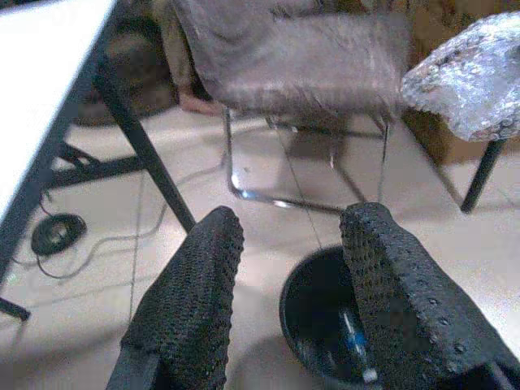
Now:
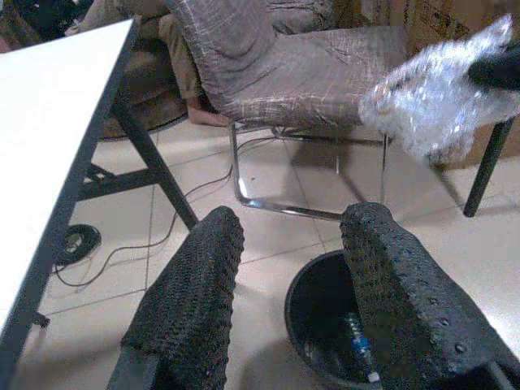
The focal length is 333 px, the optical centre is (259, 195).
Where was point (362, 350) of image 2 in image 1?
[357, 348]
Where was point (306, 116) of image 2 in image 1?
[305, 104]
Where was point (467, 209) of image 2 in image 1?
[465, 205]
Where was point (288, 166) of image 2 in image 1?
[282, 158]
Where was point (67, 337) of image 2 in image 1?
[49, 331]
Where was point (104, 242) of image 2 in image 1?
[89, 232]
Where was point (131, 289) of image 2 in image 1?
[117, 282]
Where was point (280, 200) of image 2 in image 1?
[274, 192]
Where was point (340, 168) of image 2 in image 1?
[335, 161]
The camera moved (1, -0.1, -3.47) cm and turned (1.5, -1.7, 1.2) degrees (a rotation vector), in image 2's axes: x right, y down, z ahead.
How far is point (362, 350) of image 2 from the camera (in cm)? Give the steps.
In image 1: (357, 348)
Lens distortion: small
Without the rotation = (357, 348) rotated by (-1.5, 1.7, -1.2) degrees = (372, 358)
Disparity in x = 372 - 362 = 10 px
Pixels from centre = 372 - 259 = 113 px
Depth = (focal length · move right - pixels from centre · move ahead) / disparity = (333 · 1 - 113 · (-3.47)) / 10 = (333 - (-392.11)) / 10 = 725.11 / 10 = 72.5 cm
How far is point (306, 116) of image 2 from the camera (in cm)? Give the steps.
In image 1: (305, 104)
Lens distortion: small
Without the rotation = (305, 104) rotated by (-1.5, 1.7, -1.2) degrees = (313, 112)
Disparity in x = 313 - 306 = 7 px, too small to triangulate
Estimated depth ≈ 76.6 cm
